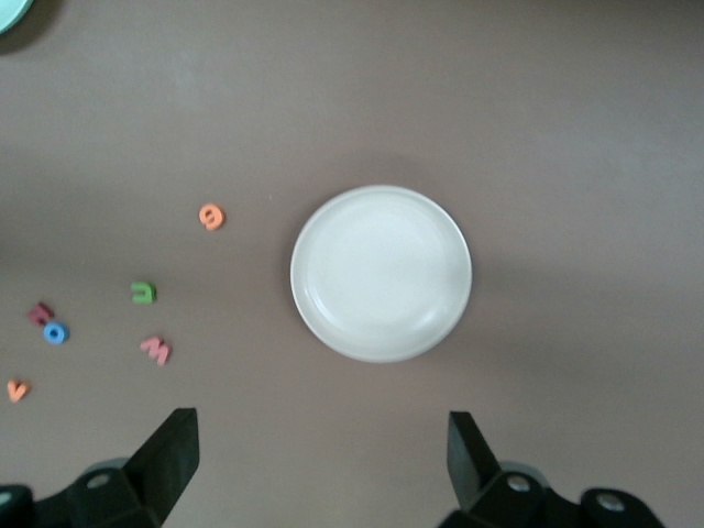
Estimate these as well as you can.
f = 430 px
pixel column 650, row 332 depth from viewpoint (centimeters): 49.8
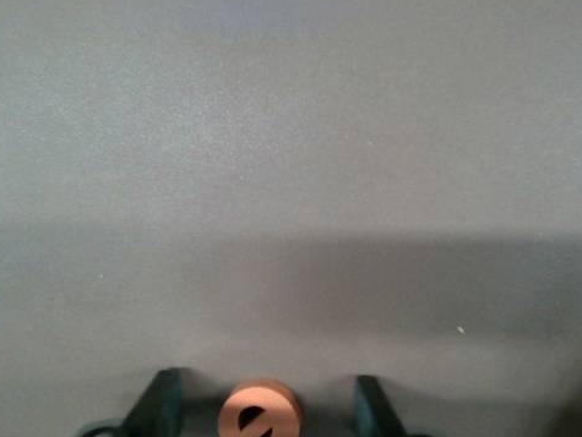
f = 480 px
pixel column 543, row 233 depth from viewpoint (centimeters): 14.4
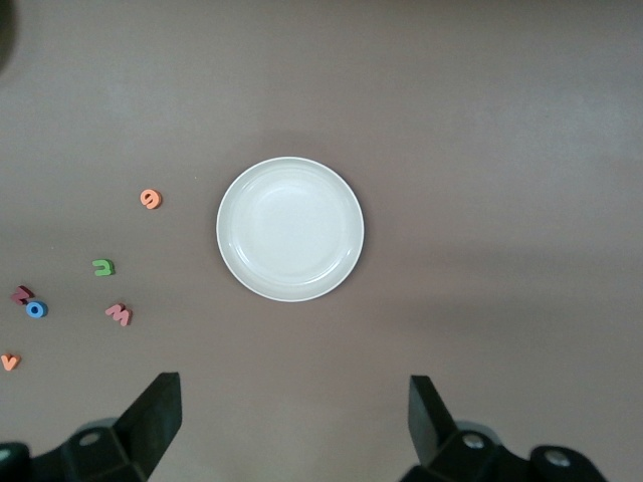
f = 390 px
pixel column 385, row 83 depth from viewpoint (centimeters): 50.8
